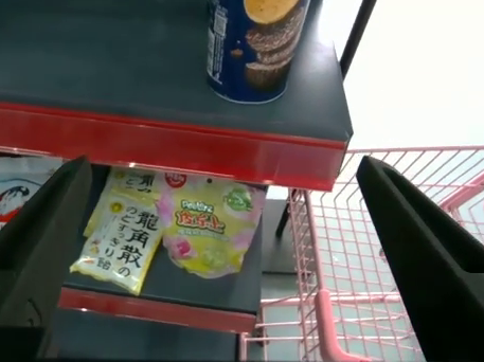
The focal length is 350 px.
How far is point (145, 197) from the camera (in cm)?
68.9
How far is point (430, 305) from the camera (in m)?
0.085
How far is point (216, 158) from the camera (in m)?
0.259
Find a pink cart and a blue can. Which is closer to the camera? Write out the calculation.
Pink cart: pixel (325, 318), depth ≈ 37.6 cm
Blue can: pixel (260, 42), depth ≈ 22.0 cm
Compare the depths: 22.0 < 37.6
Answer: blue can
